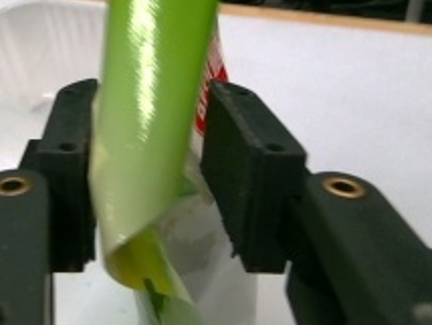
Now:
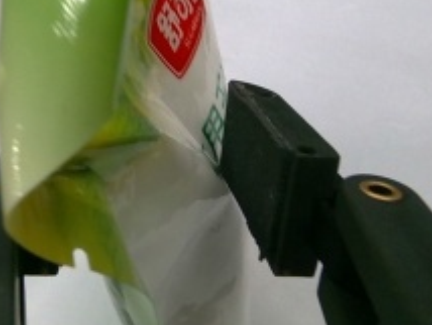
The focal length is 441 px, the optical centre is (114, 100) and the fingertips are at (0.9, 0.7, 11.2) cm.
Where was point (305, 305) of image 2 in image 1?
out of view
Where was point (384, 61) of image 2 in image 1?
[379, 122]
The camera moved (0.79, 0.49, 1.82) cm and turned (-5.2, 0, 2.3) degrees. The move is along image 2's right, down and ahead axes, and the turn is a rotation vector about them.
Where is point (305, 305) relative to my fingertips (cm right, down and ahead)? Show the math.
Match in image 1: out of view, so can't triangulate
Depth: about 18.2 cm
Right of the camera: about 8.0 cm
Down from the camera: about 8.6 cm
Offset = (right, down, depth) - fingertips = (8.0, 8.6, 18.2) - (0.9, 0.7, 11.2) = (7.1, 7.9, 7.0) cm
Is that point where the fingertips would close? no
